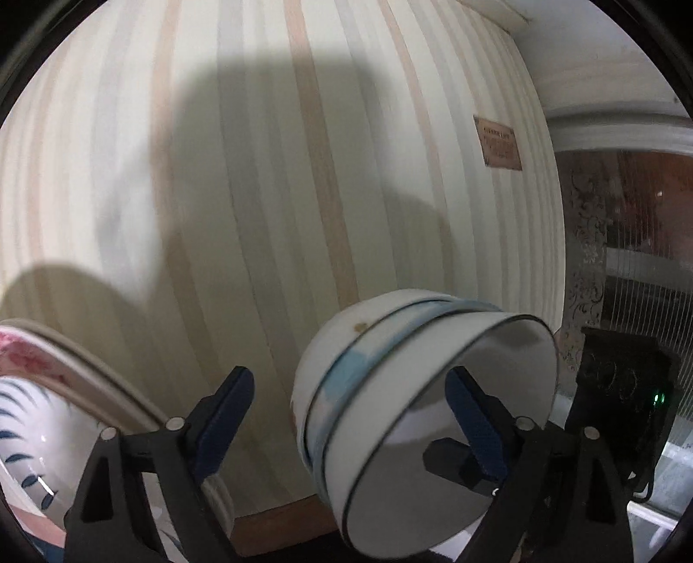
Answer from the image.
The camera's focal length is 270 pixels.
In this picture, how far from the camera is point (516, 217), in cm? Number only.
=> 25.7
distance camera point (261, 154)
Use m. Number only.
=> 0.133
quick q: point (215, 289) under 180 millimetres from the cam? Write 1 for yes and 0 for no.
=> 1
